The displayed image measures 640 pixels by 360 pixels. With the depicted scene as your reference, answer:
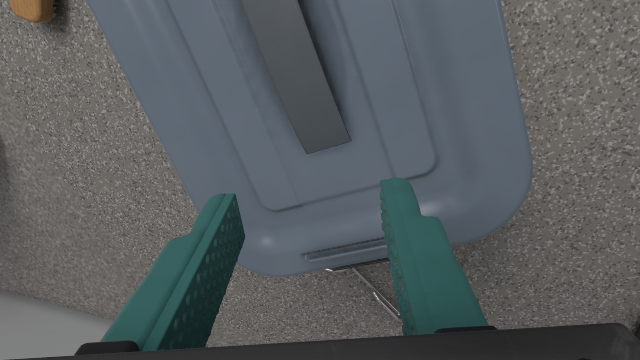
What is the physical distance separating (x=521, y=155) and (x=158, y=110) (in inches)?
8.54

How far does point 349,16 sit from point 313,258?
15.5 centimetres

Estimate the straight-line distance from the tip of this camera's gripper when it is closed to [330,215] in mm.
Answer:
117

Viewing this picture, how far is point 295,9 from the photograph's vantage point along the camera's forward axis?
209 millimetres

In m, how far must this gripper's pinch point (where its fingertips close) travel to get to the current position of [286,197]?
0.12

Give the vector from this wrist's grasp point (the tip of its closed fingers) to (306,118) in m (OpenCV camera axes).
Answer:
(-0.004, -0.047, 0.082)

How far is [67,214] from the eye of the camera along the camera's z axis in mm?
561

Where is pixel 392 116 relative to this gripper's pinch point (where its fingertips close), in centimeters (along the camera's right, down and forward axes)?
(4.5, -4.7, 7.6)

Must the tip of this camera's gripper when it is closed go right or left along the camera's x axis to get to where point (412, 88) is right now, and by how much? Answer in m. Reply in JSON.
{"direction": "right", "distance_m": 0.054}

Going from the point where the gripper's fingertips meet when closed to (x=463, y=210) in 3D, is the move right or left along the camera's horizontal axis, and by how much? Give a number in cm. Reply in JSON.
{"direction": "right", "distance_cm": 8.9}

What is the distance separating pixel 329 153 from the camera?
0.25 meters

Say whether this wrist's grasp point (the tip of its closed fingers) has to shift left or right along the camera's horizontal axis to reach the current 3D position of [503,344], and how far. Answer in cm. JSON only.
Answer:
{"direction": "right", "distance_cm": 3.1}

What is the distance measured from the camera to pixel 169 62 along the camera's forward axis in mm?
244

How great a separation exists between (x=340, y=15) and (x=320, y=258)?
153 millimetres

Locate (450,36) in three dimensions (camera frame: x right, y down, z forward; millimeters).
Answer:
(66, -72, 203)

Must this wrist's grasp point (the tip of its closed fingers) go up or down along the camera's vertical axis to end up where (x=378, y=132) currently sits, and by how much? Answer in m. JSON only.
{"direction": "up", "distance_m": 0.039}

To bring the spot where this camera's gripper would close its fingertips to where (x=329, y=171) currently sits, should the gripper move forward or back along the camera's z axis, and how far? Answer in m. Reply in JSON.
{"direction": "forward", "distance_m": 0.101}

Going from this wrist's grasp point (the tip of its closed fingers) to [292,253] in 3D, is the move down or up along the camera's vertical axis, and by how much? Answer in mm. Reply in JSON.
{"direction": "down", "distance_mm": 40}

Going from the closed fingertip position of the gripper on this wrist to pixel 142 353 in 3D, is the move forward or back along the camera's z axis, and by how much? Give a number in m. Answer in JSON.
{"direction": "back", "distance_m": 0.086}

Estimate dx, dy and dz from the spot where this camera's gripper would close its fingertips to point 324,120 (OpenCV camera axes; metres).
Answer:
(0.006, -0.045, 0.081)
